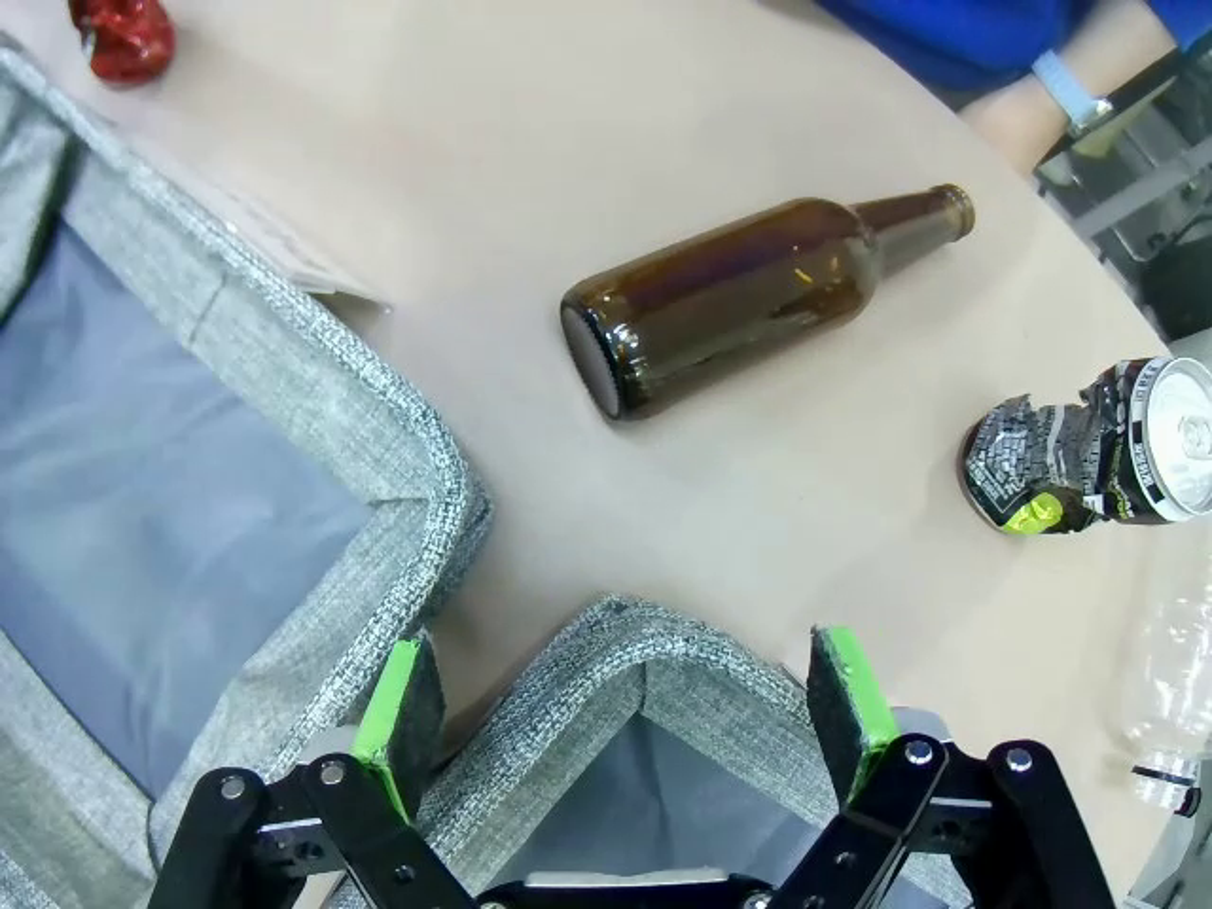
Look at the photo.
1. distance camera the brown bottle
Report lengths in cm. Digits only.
22.6
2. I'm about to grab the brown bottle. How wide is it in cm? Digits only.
4.8
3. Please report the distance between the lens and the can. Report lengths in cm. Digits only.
18.0
